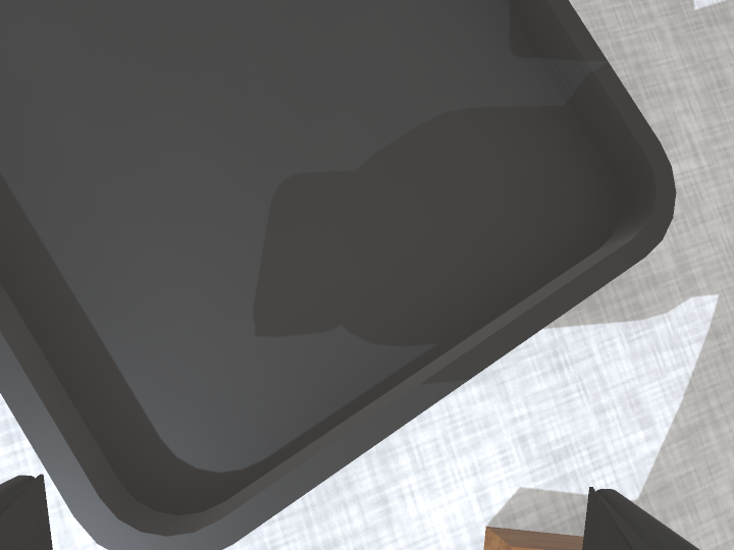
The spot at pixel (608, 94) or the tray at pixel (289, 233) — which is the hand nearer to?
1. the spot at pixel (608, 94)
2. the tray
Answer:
2
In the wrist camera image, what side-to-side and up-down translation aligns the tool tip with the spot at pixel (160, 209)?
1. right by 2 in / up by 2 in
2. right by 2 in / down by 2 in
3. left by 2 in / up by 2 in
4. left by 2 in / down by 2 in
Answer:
3
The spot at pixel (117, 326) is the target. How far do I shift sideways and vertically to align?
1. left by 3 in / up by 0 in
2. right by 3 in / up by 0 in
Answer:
1
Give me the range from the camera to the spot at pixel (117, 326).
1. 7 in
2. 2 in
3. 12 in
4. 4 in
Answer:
1
